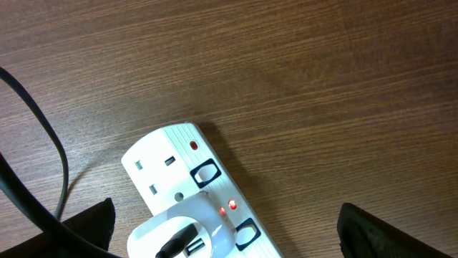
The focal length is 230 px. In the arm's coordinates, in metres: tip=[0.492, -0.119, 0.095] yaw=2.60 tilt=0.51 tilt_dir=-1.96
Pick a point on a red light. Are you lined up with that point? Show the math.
Red light: pixel (232, 205)
Where the gripper would land: (236, 182)
Error right in the image ≈ -0.003 m
Error up in the image ≈ -0.017 m
Image right, in the arm's axes = (cos(yaw), sin(yaw)) = (cos(2.60), sin(2.60)) = (-0.857, 0.516)
Image up, in the arm's axes = (-sin(yaw), cos(yaw)) = (-0.516, -0.857)
Move = error right × image right + error up × image up = -0.003 × (-0.857, 0.516) + (-0.017) × (-0.516, -0.857) = (0.011, 0.013) m
Goal = tip + move = (0.492, -0.119) + (0.011, 0.013) = (0.503, -0.106) m
Length of the move = √(0.011² + 0.013²) = 0.017 m
Lined up (within 0.02 m)? 0.017 < 0.02, so yes
